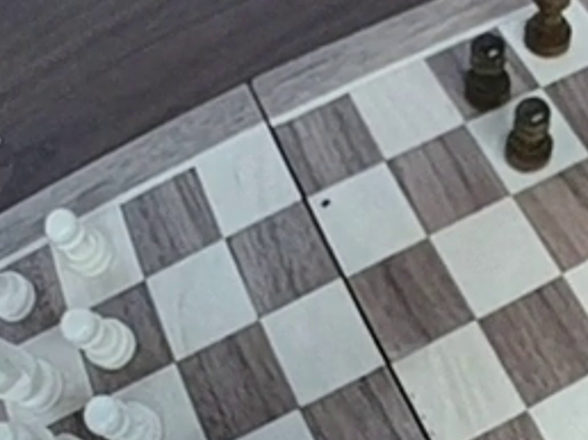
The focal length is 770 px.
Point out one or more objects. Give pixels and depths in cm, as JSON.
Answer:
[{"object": "board", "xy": [477, 381], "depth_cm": 21.1}]

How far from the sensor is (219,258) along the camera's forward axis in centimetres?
24.7

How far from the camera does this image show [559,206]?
22.8cm

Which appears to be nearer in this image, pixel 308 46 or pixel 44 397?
pixel 44 397

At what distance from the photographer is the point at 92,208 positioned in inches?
10.49

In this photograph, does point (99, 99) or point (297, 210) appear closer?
point (297, 210)

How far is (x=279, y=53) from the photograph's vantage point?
310 mm

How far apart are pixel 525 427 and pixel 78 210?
0.166 meters

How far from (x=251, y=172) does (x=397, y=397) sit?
0.297 feet

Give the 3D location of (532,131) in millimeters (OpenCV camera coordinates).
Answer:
(70, -27, 219)

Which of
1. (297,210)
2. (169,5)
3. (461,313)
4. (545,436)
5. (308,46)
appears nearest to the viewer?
(545,436)

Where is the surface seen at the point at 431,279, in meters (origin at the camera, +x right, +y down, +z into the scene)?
(0.041, 0.018, 0.228)

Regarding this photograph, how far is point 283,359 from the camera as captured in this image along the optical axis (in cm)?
22.8

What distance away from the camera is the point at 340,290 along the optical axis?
0.232 m

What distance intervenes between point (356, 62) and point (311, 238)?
6.8 cm

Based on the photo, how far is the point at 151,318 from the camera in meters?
0.244

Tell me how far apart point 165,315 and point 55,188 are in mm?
70

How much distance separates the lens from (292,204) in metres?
0.249
